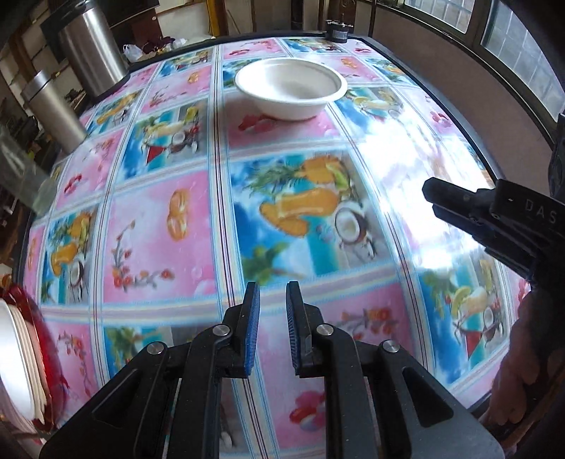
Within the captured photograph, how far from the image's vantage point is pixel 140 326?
15.2 cm

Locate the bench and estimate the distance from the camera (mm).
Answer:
(159, 226), 188 mm

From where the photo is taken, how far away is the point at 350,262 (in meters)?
0.170

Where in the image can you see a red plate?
[52, 352]

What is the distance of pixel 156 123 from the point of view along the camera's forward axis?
0.255 m

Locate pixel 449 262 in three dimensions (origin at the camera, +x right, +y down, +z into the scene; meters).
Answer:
(0.178, 0.031, 0.163)

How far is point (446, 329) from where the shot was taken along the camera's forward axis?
138 mm

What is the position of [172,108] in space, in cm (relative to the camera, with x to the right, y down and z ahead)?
(-14.9, -18.4, 26.6)

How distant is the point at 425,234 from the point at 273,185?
0.157 metres

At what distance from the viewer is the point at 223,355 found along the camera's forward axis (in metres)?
0.070

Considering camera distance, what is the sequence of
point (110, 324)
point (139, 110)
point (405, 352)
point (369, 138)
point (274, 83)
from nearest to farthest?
1. point (405, 352)
2. point (110, 324)
3. point (369, 138)
4. point (274, 83)
5. point (139, 110)

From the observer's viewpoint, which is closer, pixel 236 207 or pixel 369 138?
pixel 236 207

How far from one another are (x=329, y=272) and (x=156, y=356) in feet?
0.452

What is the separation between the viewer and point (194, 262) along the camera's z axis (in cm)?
17.4

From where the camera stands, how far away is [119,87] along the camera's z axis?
34.3 cm

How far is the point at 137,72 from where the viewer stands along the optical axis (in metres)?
0.376

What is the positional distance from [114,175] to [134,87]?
0.292 m

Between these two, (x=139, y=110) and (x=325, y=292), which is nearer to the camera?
(x=325, y=292)

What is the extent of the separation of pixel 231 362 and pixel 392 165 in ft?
0.784
